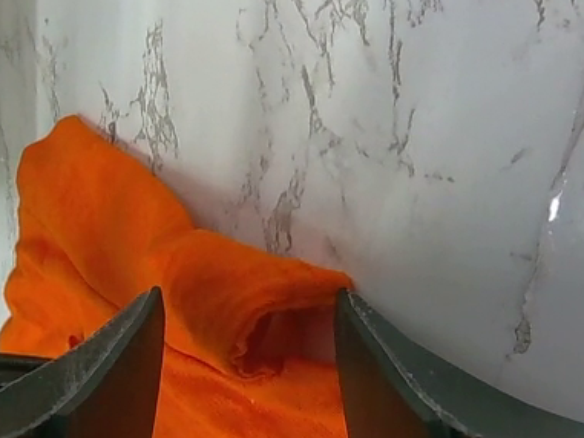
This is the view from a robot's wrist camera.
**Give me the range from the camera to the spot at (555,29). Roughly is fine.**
4 inches from the camera.

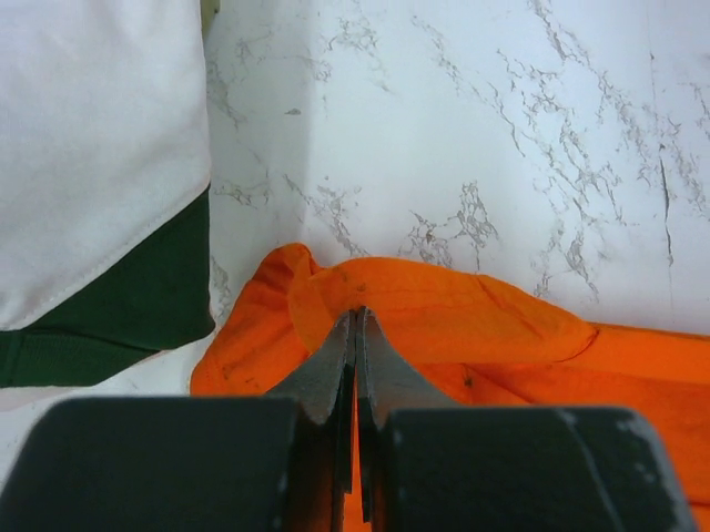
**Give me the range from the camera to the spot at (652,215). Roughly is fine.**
13 inches from the camera.

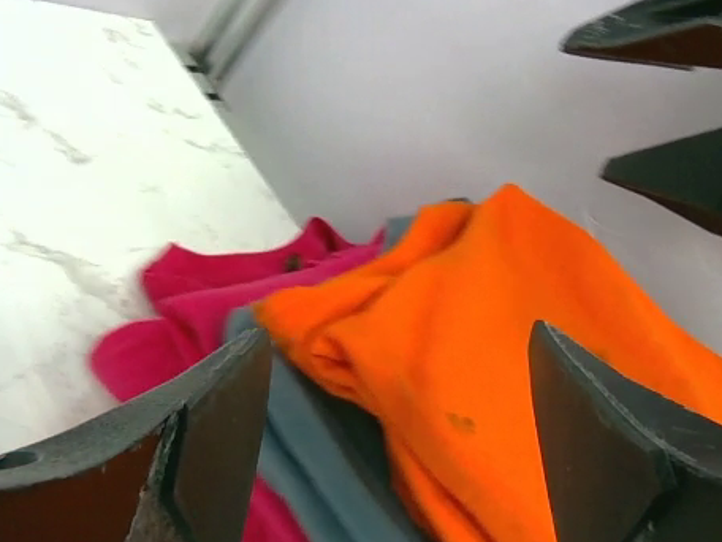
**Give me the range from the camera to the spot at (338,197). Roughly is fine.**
19 inches from the camera.

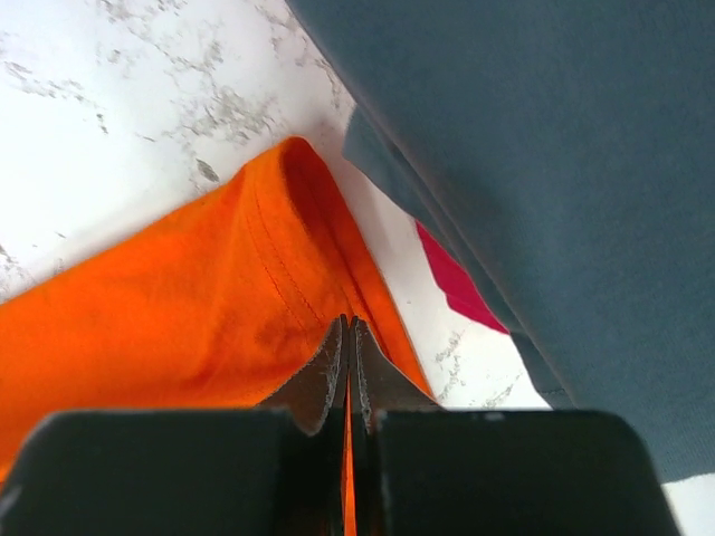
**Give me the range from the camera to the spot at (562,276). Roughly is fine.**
4 inches from the camera.

